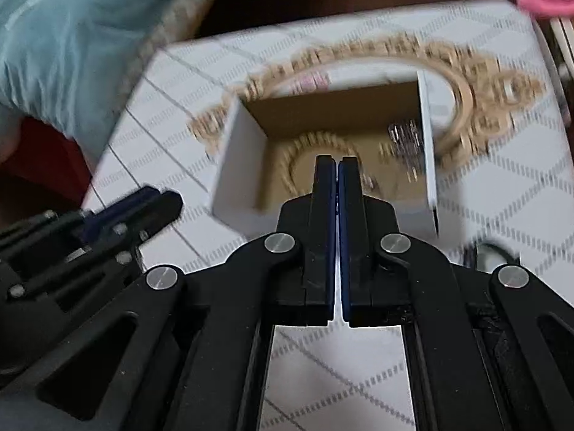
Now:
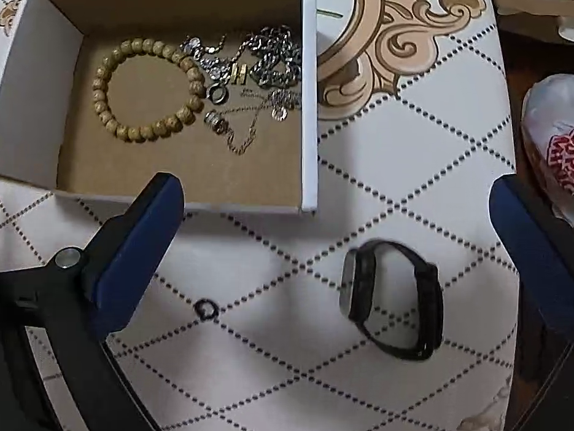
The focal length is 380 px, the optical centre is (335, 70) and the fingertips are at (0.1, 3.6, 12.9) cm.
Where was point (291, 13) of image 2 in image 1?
[413, 111]
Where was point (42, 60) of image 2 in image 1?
[246, 150]
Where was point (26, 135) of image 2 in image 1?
[237, 199]
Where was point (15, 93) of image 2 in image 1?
[231, 171]
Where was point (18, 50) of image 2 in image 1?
[233, 142]
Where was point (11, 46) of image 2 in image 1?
[228, 140]
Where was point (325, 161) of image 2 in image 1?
[443, 204]
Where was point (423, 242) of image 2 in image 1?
[513, 246]
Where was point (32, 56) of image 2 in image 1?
[241, 147]
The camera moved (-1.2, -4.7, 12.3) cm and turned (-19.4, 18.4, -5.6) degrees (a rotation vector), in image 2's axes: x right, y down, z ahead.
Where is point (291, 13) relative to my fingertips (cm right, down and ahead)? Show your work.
Same point in image 1: (413, 111)
Lens distortion: too large to triangulate
Depth ≈ 22.6 cm
Right of the camera = (x − centre x) × depth / focal length = (291 − 335) × 22.6 / 380 = -2.6 cm
Down from the camera = (y − centre y) × depth / focal length = (13 − 70) × 22.6 / 380 = -3.4 cm
From the fingertips = (right, down, depth) − fingertips = (-2.6, -3.4, 22.6) − (0.1, 3.6, 12.9) = (-2.7, -7.0, 9.7) cm
Between the fingers? no
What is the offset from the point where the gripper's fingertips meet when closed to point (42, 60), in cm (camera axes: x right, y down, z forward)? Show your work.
Same point in image 1: (246, 150)
Lens distortion: too large to triangulate
Depth ≈ 18.7 cm
Right of the camera ≈ -18.6 cm
Down from the camera ≈ -0.6 cm
From the fingertips = (right, down, depth) − fingertips = (-18.6, -0.6, 18.7) − (0.1, 3.6, 12.9) = (-18.7, -4.2, 5.8) cm
Between the fingers? no
